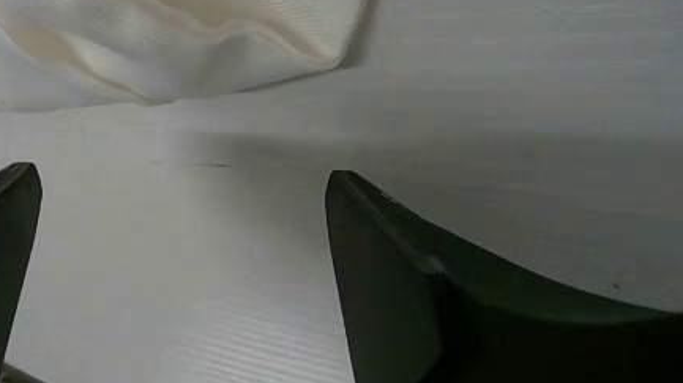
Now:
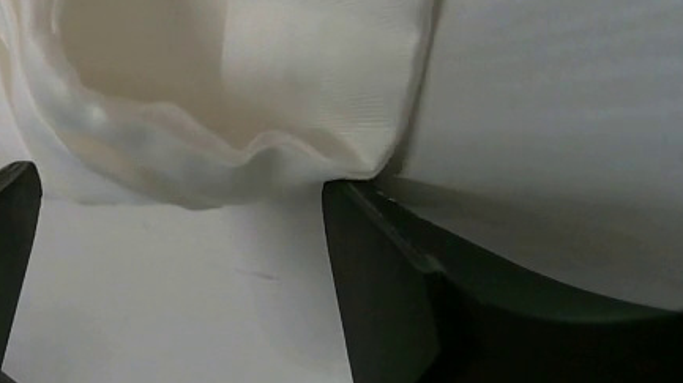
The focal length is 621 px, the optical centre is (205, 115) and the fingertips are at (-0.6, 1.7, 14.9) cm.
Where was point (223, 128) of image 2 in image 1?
[195, 10]
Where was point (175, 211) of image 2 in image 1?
[125, 109]
